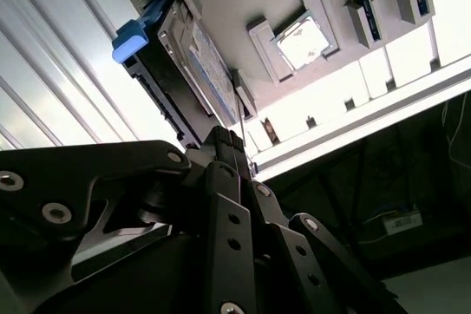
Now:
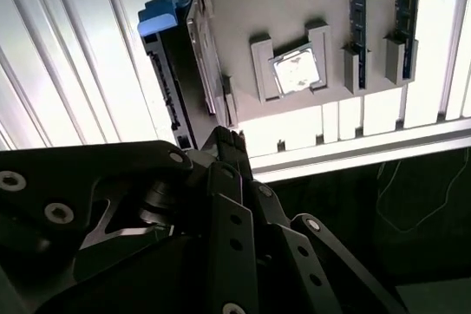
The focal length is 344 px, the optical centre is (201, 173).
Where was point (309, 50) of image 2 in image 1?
[309, 19]
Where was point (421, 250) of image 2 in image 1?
out of view
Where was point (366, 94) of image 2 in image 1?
[386, 43]
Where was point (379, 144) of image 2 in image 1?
[417, 91]
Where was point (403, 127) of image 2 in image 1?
[440, 66]
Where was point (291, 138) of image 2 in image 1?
[320, 111]
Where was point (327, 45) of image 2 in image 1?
[327, 7]
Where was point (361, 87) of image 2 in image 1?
[376, 38]
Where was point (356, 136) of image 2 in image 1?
[389, 90]
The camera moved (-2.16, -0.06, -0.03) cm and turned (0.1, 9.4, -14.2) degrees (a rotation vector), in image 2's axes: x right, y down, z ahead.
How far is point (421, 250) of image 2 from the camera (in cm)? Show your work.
In image 1: out of view, so can't triangulate
Depth ≈ 158.3 cm
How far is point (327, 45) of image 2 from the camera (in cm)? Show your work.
In image 1: (327, 7)
Lens distortion: small
Without the rotation = (327, 7) rotated by (-0.1, -9.4, 14.2) degrees = (301, 44)
Parallax in x = 301 − 327 = -26 px
Pixels from centre = 301 − 201 = 100 px
Depth = (focal length × move right − pixels from centre × move ahead) / parallax = (344 × (-2.16) − 100 × (-0.03)) / (-26) = (-743.04 − (-3)) / (-26) = -740.04 / (-26) = 28.5 cm
